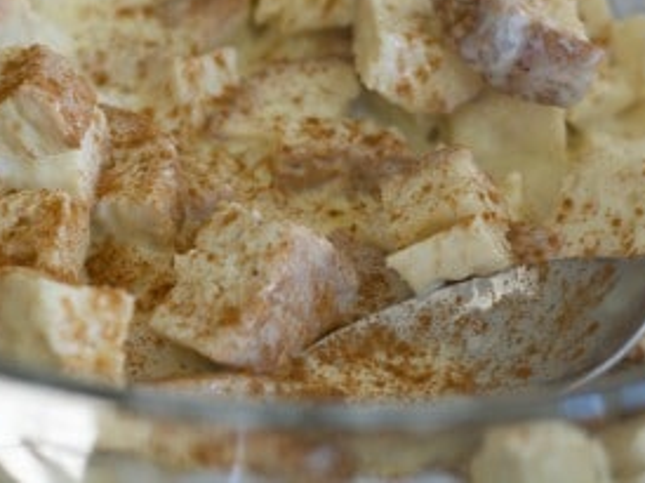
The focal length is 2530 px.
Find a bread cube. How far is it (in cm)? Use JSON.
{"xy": [255, 290], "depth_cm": 40.9}
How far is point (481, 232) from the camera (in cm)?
42.5
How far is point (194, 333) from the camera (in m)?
0.407
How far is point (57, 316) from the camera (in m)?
0.382
